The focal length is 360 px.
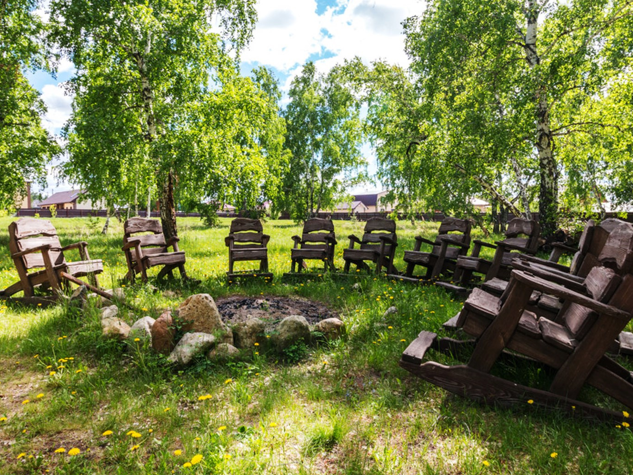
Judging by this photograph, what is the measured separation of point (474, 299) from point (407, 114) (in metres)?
11.3

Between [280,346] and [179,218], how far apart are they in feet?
129

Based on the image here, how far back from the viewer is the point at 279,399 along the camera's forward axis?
308 cm

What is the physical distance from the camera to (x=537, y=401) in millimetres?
2680

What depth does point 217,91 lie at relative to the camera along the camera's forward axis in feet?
39.7

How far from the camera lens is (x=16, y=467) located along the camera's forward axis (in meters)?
2.41

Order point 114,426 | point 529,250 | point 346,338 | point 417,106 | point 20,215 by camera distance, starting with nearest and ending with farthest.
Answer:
1. point 114,426
2. point 346,338
3. point 529,250
4. point 417,106
5. point 20,215

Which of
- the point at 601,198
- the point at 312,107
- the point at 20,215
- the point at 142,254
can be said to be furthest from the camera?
the point at 20,215

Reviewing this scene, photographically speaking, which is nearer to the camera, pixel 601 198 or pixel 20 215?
pixel 601 198

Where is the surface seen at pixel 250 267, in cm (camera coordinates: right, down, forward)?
(-173, 81, 953)

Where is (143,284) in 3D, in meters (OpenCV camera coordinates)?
(-3.08, 0.84, 6.49)

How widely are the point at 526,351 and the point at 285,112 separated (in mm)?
27173

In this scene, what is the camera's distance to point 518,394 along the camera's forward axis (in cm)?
272

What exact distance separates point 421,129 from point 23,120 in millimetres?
14502

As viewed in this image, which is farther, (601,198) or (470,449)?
(601,198)

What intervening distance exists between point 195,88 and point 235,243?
5.77m

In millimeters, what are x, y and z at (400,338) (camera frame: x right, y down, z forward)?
(973, 1168, 4069)

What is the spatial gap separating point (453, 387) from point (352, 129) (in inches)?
727

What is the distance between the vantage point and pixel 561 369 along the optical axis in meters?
2.59

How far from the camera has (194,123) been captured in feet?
37.8

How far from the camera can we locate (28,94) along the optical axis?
1393 cm

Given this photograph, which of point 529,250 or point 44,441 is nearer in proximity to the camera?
point 44,441

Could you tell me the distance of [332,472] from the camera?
224cm
